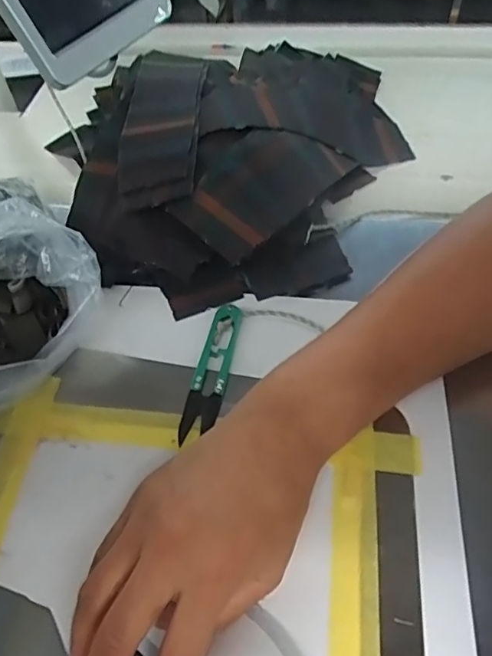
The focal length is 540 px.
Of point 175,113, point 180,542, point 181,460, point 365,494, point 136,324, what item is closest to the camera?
point 180,542

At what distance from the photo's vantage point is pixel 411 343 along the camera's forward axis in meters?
0.288

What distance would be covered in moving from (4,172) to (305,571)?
490 mm

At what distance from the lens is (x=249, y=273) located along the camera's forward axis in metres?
0.397

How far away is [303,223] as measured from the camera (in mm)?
397

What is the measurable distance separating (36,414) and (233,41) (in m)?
0.524

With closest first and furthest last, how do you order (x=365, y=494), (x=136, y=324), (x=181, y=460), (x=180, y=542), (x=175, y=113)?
1. (x=180, y=542)
2. (x=181, y=460)
3. (x=365, y=494)
4. (x=136, y=324)
5. (x=175, y=113)

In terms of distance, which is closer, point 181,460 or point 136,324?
point 181,460

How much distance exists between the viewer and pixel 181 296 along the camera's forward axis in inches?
15.61

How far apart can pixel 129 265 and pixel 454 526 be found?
275 millimetres

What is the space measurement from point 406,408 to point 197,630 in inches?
6.87

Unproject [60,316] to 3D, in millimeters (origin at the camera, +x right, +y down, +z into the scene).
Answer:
(-126, -8, 366)

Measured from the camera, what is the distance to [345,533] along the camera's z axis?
29.4 centimetres

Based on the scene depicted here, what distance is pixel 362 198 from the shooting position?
1.547 ft

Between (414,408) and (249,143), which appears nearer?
(414,408)

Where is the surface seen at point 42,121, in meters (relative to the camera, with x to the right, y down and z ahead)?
(-0.224, -0.227, 0.595)

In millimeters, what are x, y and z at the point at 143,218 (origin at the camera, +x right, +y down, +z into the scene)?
(-74, -79, 390)

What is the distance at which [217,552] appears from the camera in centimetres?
24.3

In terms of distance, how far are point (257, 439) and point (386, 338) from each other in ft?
0.283

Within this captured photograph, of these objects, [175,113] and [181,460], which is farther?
[175,113]

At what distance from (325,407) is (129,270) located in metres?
0.195

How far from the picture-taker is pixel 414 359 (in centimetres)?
29.2

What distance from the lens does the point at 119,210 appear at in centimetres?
39.4
